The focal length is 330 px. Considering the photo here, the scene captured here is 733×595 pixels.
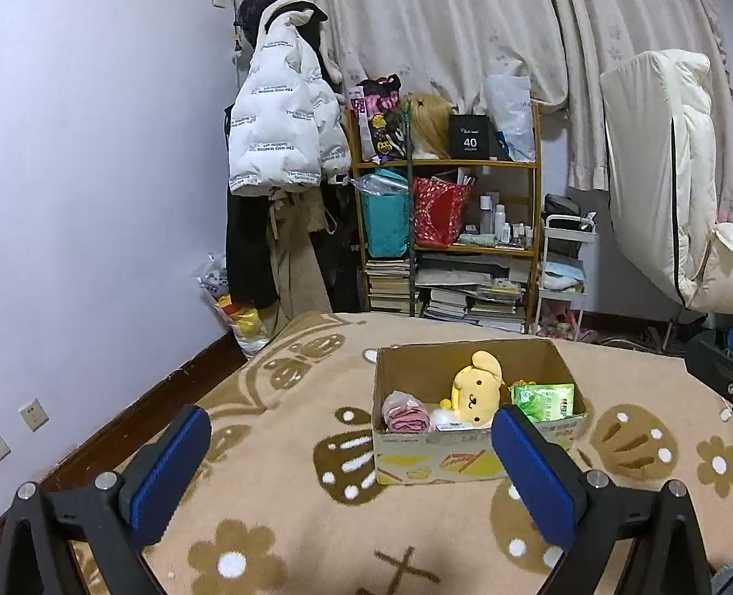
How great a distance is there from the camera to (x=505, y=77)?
92.4cm

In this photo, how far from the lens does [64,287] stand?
74.5 centimetres

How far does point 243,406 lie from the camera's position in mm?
514

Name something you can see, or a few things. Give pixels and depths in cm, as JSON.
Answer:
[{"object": "green tissue pack", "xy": [544, 401], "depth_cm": 32.4}, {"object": "cardboard box", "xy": [432, 462], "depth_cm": 33.0}, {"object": "yellow plush", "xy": [476, 394], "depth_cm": 40.0}]

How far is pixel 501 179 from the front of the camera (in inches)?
50.80

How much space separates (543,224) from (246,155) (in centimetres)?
101.2

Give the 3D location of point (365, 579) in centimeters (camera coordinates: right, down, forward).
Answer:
(0.3, 28.1, 24.7)

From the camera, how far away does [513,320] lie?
1265 mm

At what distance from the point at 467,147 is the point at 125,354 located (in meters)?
1.444

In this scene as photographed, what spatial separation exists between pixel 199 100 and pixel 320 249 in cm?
86.2

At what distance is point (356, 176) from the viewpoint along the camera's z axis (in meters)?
1.198

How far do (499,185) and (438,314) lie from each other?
0.619 m

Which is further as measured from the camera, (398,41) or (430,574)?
(398,41)

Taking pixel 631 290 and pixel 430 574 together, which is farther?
pixel 631 290

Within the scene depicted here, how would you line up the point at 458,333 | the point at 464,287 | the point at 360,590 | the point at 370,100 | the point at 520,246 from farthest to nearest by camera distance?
the point at 464,287
the point at 520,246
the point at 370,100
the point at 458,333
the point at 360,590

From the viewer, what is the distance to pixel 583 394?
0.456m

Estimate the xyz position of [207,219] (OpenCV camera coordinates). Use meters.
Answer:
(-0.663, -0.337, 1.272)

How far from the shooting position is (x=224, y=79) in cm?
120.1
